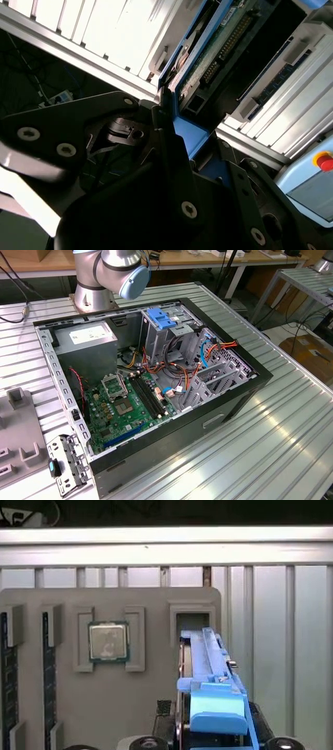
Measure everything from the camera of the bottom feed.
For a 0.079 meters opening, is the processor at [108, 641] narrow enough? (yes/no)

Yes.

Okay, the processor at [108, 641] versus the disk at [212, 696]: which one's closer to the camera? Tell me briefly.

Depth-wise, of the processor at [108, 641] and the disk at [212, 696], the nearer is the disk.

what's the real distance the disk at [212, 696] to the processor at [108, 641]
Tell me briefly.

The straight-line distance between the disk at [212, 696] and the processor at [108, 641] is 23 centimeters.

